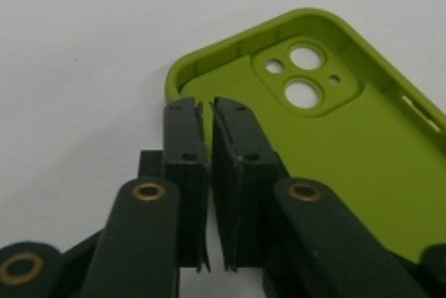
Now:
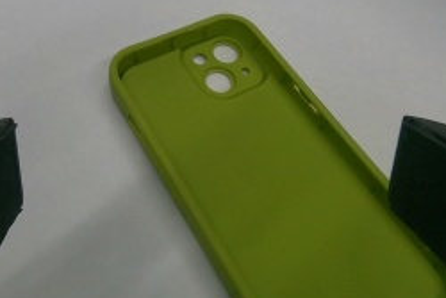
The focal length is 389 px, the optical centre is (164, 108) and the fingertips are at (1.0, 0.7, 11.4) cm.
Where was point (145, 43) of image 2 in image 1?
[208, 49]
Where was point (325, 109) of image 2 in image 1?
out of view
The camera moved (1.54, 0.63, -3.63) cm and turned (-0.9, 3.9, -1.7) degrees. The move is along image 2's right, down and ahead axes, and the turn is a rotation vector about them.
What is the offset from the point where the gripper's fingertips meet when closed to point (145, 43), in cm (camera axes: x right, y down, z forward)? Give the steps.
Same point in image 1: (208, 49)
Lens distortion: small
Corrected for the turn = (208, 49) rotated by (0.9, -3.9, 1.7) degrees = (183, 44)
Parallax in x = 183 - 145 = 38 px
Pixels from centre = 183 - 164 = 19 px
Depth = (focal length * move right - pixels from centre * move ahead) / parallax = (389 * 1.54 - 19 * (-3.63)) / 38 = (599.06 - (-68.97)) / 38 = 668.03 / 38 = 17.6 cm
Right of the camera = (x - centre x) * depth / focal length = (145 - 164) * 17.6 / 389 = -0.9 cm
Down from the camera = (y - centre y) * depth / focal length = (43 - 108) * 17.6 / 389 = -2.9 cm
Offset = (right, down, depth) - fingertips = (-0.9, -2.9, 17.6) - (1.0, 0.7, 11.4) = (-1.9, -3.6, 6.2) cm
Between the fingers? no
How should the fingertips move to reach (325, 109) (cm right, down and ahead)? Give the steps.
Same point in image 1: out of view, so can't triangulate
Depth by eye ~ 17.0 cm
Right of the camera = (x - centre x) * depth / focal length = (325 - 164) * 17.0 / 389 = 7.0 cm
Down from the camera = (y - centre y) * depth / focal length = (109 - 108) * 17.0 / 389 = 0.0 cm
Offset = (right, down, depth) - fingertips = (7.0, 0.0, 17.0) - (1.0, 0.7, 11.4) = (6.0, -0.7, 5.6) cm
Between the fingers? no
